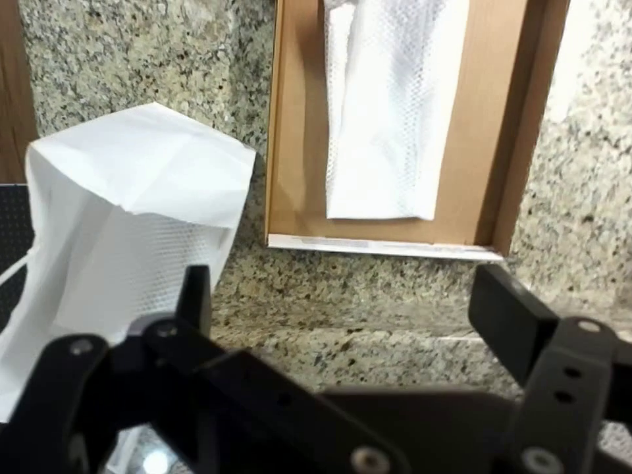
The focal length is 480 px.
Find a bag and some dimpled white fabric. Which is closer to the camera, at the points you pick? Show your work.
Bag: at (138, 176), depth ≈ 35.9 cm
Dimpled white fabric: at (393, 38), depth ≈ 54.0 cm
Compare the depths: 35.9 < 54.0
Answer: bag
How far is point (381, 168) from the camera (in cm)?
59.8
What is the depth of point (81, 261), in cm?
36.3
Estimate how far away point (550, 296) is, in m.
0.684
